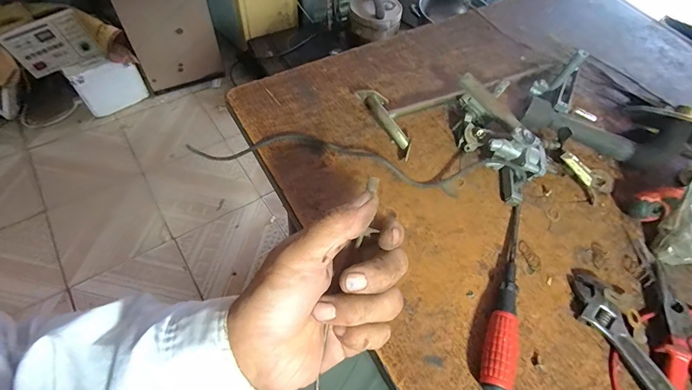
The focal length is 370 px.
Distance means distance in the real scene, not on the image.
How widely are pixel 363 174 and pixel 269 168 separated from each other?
9.0 centimetres

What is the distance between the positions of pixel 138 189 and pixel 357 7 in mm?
1130

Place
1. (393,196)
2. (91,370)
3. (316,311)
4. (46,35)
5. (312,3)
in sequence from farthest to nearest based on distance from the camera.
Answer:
(312,3) > (46,35) > (393,196) > (91,370) > (316,311)

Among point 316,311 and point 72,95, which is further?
point 72,95

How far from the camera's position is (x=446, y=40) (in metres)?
0.473

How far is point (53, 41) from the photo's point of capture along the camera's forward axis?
1128mm

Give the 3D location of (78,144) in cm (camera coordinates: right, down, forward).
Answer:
(-96.1, -18.1, 133.0)

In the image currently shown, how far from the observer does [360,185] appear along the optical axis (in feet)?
1.151

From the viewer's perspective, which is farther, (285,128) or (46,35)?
(46,35)

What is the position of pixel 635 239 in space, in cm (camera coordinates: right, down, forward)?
(26.8, 4.2, 34.3)

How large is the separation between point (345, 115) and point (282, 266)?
22.5cm

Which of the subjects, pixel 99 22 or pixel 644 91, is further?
pixel 99 22

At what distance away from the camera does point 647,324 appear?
299 millimetres

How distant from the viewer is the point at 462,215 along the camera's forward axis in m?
0.341

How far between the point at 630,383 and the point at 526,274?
4.04 inches

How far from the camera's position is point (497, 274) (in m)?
0.314

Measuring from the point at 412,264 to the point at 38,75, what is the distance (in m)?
1.424

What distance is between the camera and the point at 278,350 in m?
0.218

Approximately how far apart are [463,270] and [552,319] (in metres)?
0.078

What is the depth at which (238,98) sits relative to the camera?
1.272 ft

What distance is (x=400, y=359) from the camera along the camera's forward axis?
27.3cm

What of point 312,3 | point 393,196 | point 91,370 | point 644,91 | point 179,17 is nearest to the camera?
point 91,370

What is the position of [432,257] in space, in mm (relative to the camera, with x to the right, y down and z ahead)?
(74, 54, 318)
